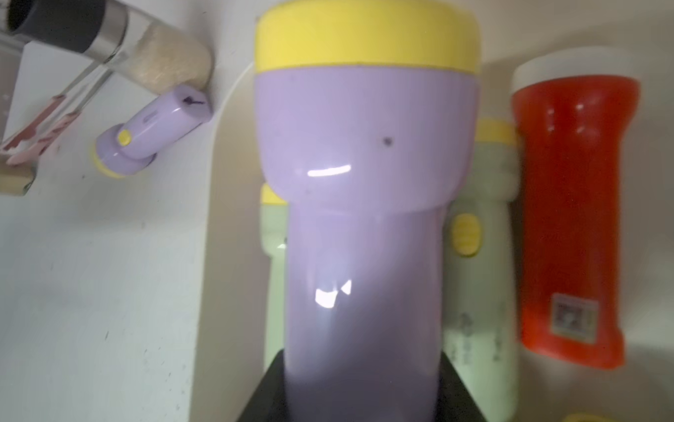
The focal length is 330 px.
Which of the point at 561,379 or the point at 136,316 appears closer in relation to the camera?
the point at 561,379

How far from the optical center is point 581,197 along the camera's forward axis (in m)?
0.126

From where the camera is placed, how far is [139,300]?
1.121ft

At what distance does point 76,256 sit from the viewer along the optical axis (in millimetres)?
418

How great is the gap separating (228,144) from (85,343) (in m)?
0.320

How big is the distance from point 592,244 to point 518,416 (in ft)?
0.286

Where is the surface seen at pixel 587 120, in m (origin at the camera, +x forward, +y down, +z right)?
(0.122, -0.033, 0.099)

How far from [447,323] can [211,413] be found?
12.3 cm

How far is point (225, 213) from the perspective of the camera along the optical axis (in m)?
0.189

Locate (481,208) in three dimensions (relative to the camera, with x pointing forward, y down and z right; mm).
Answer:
(144, -2, 64)

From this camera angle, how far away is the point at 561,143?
5.03 inches

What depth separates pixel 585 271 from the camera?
4.95 inches

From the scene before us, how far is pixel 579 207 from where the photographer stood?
126 millimetres

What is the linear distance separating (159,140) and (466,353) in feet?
0.967

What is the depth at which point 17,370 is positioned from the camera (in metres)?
0.457

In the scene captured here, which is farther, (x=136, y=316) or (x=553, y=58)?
(x=136, y=316)

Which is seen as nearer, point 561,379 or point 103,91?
point 561,379
